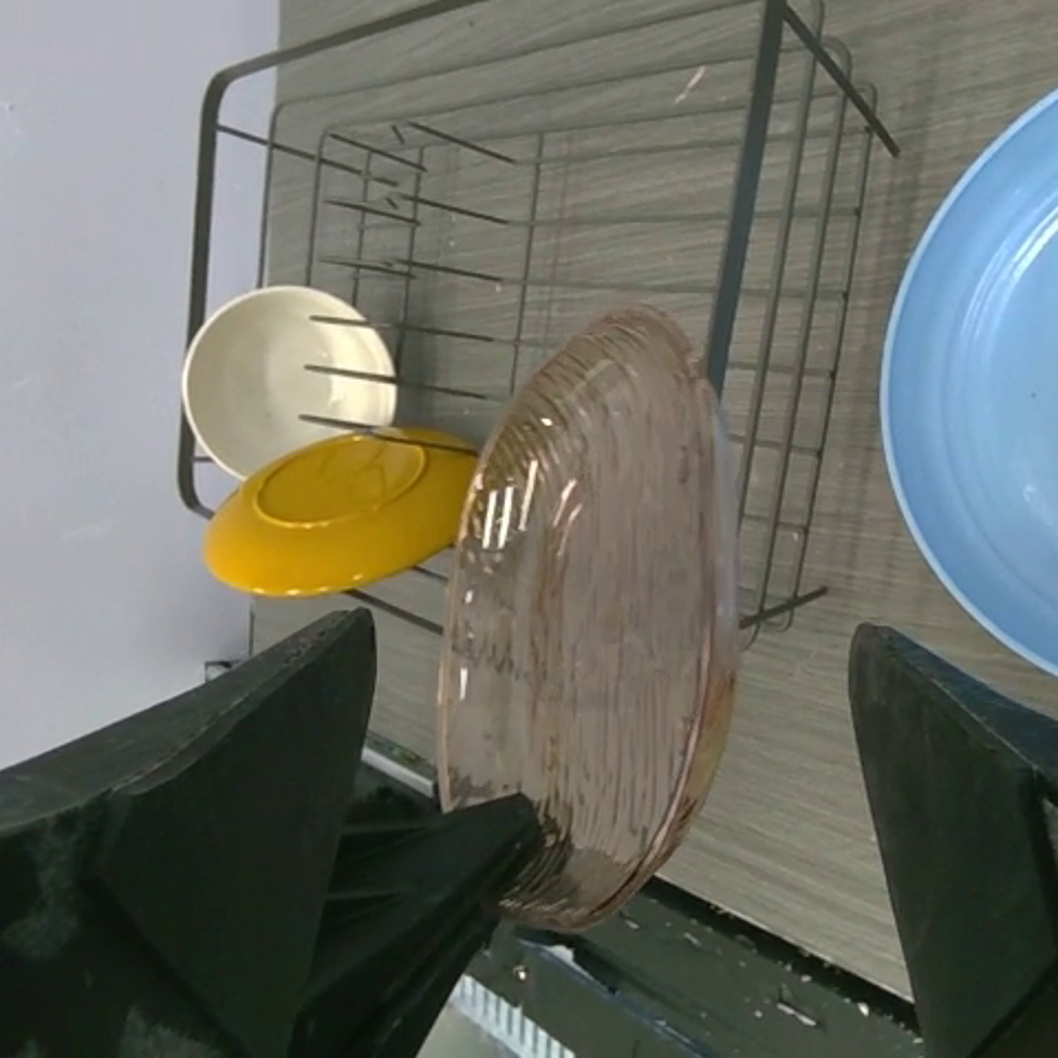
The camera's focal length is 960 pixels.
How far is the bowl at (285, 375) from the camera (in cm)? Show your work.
Actual size ≈ 11.4 cm
Edges: (184, 408), (378, 335)
Size in pixels = √((378 - 184)² + (408 - 335)²) = 207 px
Distance = focal length × actual size / size in pixels = 960 × 11.4 / 207 = 52.9 cm
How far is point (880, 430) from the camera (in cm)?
37.1
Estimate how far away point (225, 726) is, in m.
0.096
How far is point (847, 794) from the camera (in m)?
0.385
